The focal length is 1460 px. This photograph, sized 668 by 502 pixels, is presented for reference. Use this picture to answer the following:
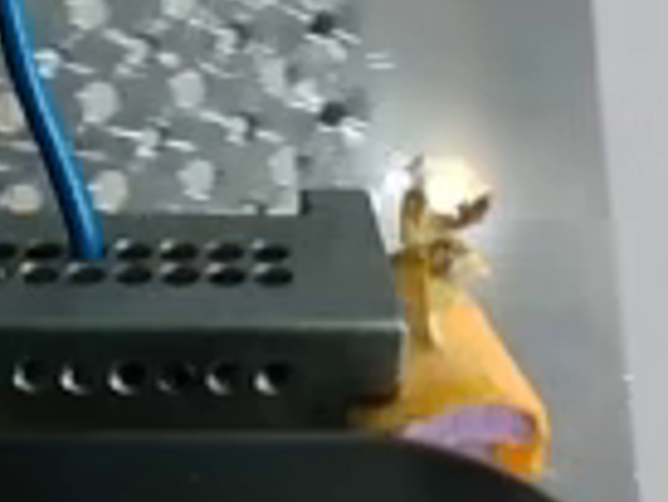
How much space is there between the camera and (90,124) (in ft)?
1.022

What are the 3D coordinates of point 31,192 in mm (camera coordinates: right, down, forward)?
(-65, -12, 309)

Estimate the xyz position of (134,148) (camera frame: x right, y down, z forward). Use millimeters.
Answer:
(-43, -22, 315)

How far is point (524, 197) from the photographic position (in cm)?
33.8

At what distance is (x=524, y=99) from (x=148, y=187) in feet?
0.285

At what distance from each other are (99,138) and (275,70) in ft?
0.137

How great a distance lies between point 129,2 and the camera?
0.311m

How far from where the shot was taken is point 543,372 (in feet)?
1.127

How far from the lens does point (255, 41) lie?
1.047 feet

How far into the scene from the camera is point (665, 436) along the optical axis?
36.8 cm

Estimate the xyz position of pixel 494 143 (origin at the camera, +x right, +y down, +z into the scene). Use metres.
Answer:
(0.036, -0.024, 0.335)

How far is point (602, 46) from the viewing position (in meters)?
0.347

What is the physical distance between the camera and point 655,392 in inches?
14.38

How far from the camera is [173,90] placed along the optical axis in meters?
0.316
